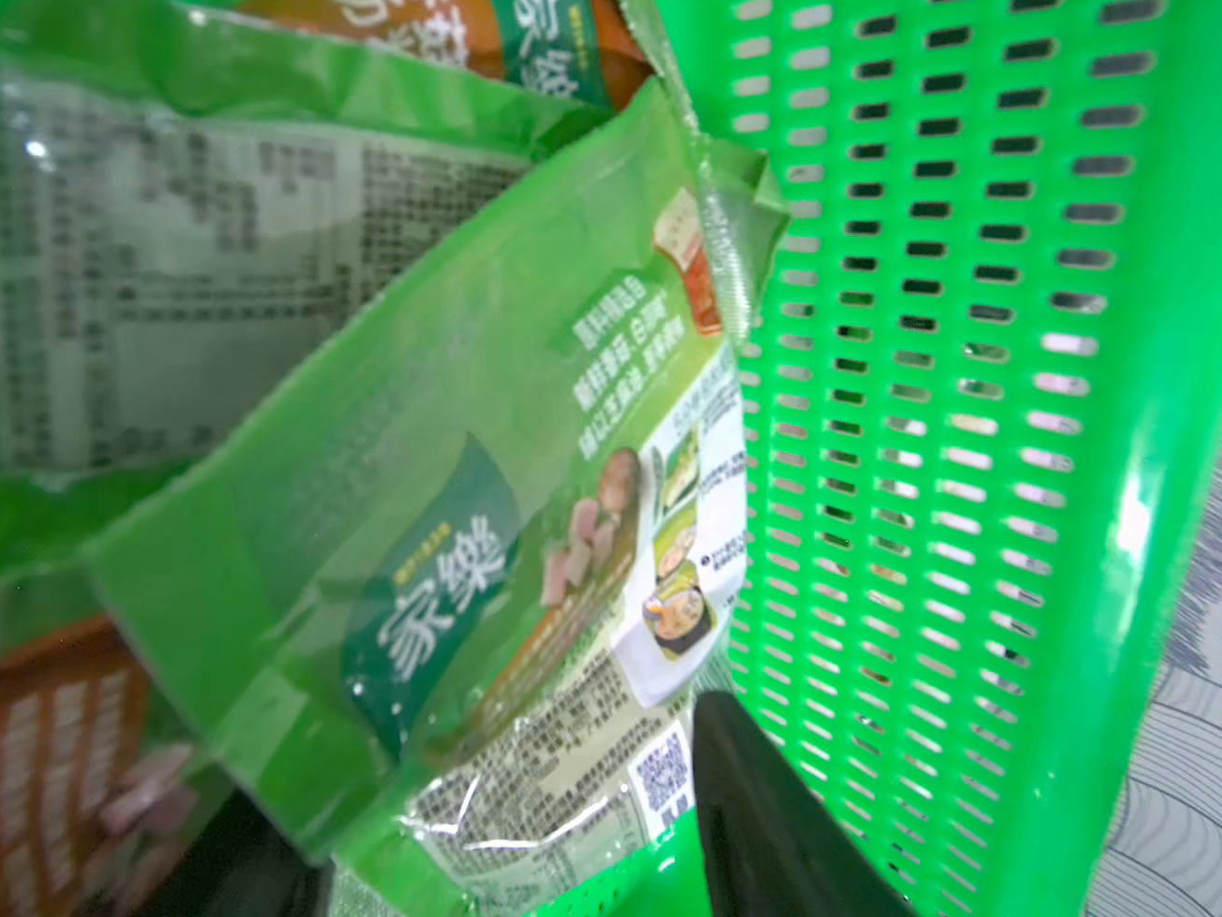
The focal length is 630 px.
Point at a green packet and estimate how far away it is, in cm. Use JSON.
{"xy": [471, 506], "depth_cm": 8.0}
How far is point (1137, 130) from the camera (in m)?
0.10
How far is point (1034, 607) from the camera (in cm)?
12.9
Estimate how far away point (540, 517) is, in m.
0.09
